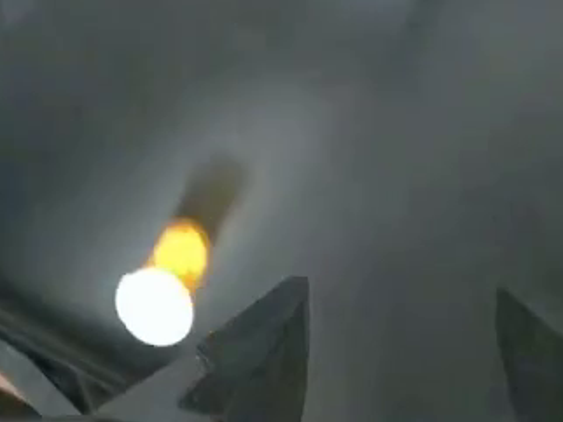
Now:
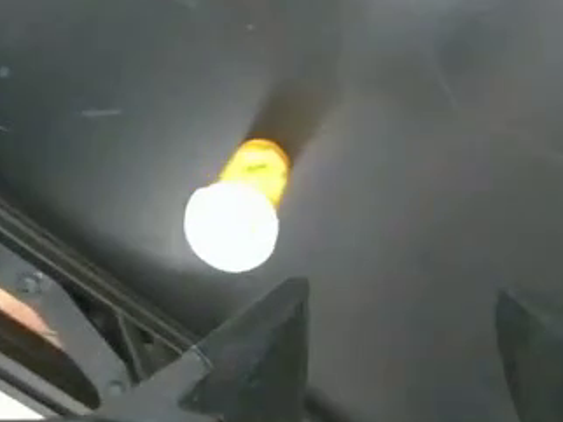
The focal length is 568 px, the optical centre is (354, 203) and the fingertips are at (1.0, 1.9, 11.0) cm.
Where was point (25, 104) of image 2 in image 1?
out of view
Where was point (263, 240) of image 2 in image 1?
[181, 321]
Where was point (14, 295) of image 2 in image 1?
out of view
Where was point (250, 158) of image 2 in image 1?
[173, 240]
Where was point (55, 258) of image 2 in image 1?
[19, 332]
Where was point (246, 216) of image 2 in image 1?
[165, 300]
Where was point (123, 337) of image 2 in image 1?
[81, 391]
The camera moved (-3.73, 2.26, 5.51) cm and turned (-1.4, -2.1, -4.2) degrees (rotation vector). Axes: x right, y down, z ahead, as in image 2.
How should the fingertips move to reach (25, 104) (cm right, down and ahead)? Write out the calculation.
In image 1: out of view, so can't triangulate
Estimated depth ≈ 22.3 cm
Right of the camera ≈ -13.1 cm
Down from the camera ≈ -3.9 cm
Offset = (right, down, depth) - fingertips = (-13.1, -3.9, 22.3) - (1.0, 1.9, 11.0) = (-14.1, -5.8, 11.3) cm
Between the fingers? no
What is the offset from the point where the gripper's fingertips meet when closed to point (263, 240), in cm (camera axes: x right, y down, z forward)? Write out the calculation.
In image 1: (181, 321)
Lens distortion: small
Corrected for the turn = (181, 321) rotated by (1.4, 2.1, 4.2) degrees = (197, 293)
Parallax in x = 197 - 263 = -66 px
Pixels from centre = 197 - 354 = -157 px
Depth = (focal length × move right - pixels from centre × move ahead) / parallax = (568 × (-3.73) - (-157) × 5.51) / (-66) = (-2118.64 - (-865.07)) / (-66) = -1253.57 / (-66) = 19.0 cm
Right of the camera = (x - centre x) × depth / focal length = (263 - 354) × 19.0 / 568 = -3.0 cm
Down from the camera = (y - centre y) × depth / focal length = (240 - 203) × 19.0 / 568 = 1.2 cm
Offset = (right, down, depth) - fingertips = (-3.0, 1.2, 19.0) - (1.0, 1.9, 11.0) = (-4.0, -0.7, 8.0) cm
Between the fingers? no
